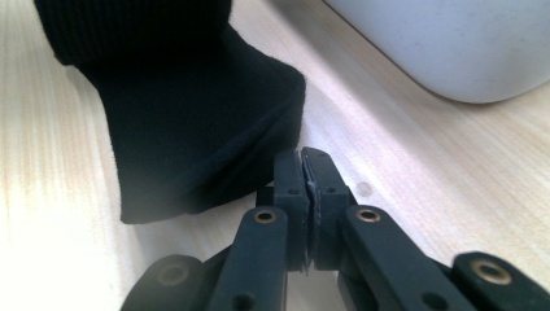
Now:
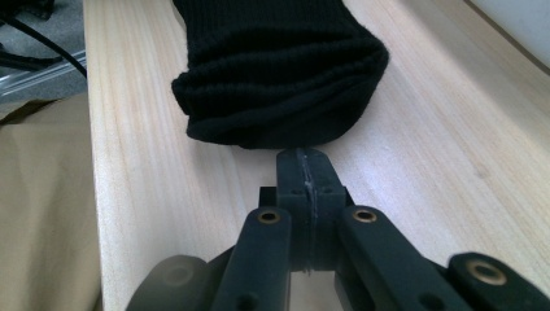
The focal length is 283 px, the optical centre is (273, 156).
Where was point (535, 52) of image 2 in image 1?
[407, 70]
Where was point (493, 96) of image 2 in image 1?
[376, 113]
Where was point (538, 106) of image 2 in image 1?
[416, 120]
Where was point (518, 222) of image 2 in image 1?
hidden
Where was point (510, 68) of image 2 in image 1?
[391, 85]
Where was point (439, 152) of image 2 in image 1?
hidden
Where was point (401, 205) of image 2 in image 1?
hidden
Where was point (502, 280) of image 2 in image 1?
on the gripper
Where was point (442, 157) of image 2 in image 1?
hidden
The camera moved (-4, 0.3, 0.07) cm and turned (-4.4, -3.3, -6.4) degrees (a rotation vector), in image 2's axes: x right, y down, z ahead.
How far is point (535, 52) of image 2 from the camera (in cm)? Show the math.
Same point in image 1: (407, 70)
Lens distortion: small
Without the rotation = (407, 70) rotated by (4.4, 3.3, 6.4) degrees = (442, 60)
Shift in x = 442 − 535 = -93 px
Pixels from centre = 442 − 273 = 169 px
Depth = (focal length × move right − pixels from centre × move ahead) ÷ shift = (283 × (-4) − 169 × 0.07) ÷ (-93) = (-1132 − 11.83) ÷ (-93) = -1143.83 ÷ (-93) = 12.3 cm
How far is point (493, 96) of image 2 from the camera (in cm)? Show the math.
Same point in image 1: (376, 113)
Lens distortion: small
Without the rotation = (376, 113) rotated by (4.4, 3.3, 6.4) degrees = (402, 102)
Shift in x = 402 − 493 = -91 px
Pixels from centre = 402 − 273 = 129 px
Depth = (focal length × move right − pixels from centre × move ahead) ÷ shift = (283 × (-4) − 129 × 0.07) ÷ (-91) = (-1132 − 9.03) ÷ (-91) = -1141.03 ÷ (-91) = 12.5 cm
